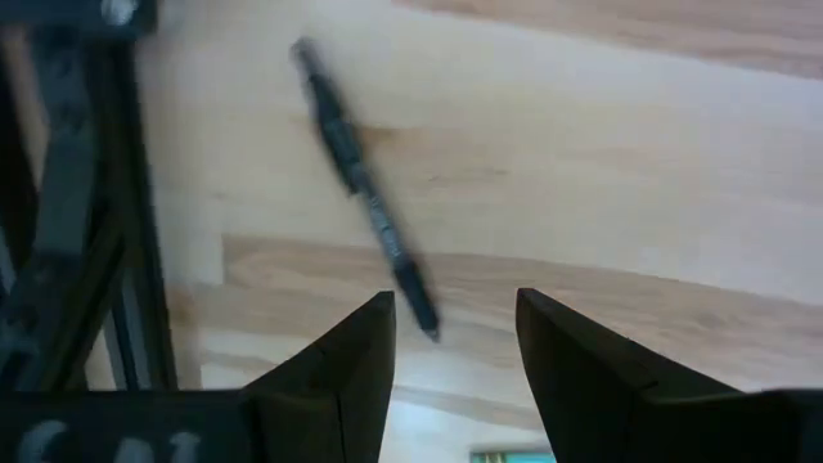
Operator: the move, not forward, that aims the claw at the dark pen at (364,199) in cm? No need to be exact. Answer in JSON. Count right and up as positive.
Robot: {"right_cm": -3, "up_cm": 1}
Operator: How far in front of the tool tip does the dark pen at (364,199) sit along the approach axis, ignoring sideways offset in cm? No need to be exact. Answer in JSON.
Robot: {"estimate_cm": 8}
